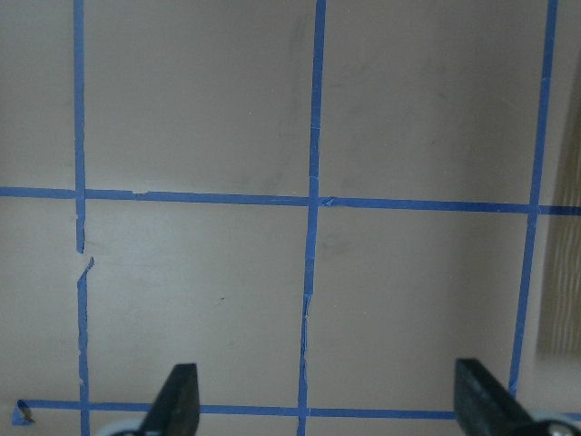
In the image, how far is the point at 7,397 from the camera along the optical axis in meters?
0.47

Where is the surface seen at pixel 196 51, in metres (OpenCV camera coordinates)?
(-0.097, -0.169, 0.428)

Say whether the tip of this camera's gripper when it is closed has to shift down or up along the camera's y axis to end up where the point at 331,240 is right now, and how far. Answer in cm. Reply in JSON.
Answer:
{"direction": "up", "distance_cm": 3.4}

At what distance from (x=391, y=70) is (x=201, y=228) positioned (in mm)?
258

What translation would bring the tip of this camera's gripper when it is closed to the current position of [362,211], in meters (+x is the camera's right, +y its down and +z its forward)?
(0.063, -0.065, 0.291)

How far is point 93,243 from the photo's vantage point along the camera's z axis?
45.1 centimetres

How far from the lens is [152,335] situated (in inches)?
18.30

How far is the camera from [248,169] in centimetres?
44.4

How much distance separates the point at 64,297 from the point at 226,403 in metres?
0.21

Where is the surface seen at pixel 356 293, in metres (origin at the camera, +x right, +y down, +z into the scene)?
(0.070, 0.083, 0.462)

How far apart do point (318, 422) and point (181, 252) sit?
9.73 inches

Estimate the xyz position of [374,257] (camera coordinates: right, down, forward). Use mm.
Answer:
(89, 43, 457)

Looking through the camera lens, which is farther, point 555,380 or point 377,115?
point 555,380

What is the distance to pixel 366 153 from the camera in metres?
0.44

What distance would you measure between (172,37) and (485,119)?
333mm

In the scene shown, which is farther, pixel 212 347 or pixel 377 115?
pixel 212 347

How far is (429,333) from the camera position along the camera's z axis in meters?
0.47

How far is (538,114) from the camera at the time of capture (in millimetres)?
441

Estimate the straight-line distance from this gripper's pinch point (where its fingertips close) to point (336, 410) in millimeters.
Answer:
358

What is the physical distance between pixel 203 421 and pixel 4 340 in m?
0.24

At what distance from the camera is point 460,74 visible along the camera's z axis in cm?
43.5

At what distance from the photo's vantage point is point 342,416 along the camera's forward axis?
47.9cm

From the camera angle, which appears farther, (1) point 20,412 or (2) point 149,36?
(1) point 20,412

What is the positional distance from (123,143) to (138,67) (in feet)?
0.26

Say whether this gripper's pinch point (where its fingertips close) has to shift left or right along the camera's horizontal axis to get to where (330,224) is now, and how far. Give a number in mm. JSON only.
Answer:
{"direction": "right", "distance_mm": 29}
